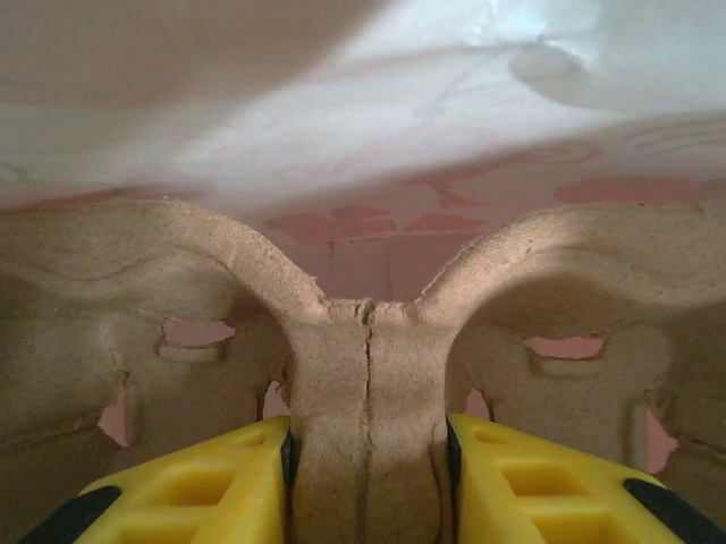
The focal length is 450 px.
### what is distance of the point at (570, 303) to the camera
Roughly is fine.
9 centimetres

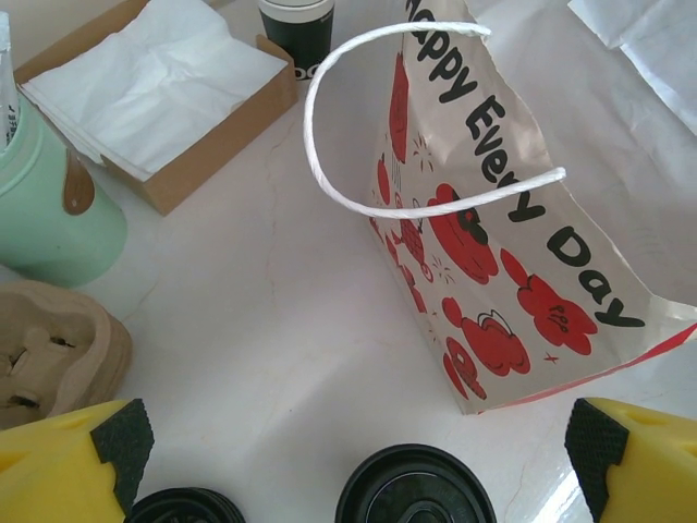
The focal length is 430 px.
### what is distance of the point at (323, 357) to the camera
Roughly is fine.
38 centimetres

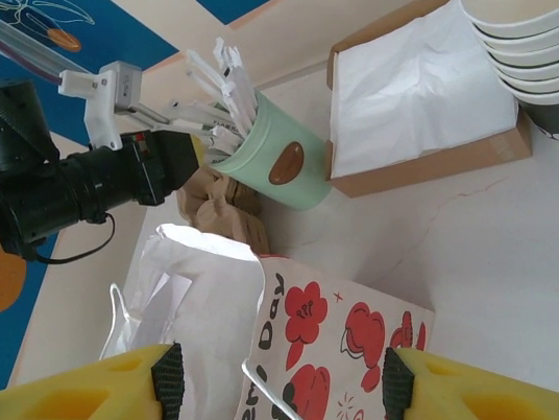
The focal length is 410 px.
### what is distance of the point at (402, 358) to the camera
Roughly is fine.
8 centimetres

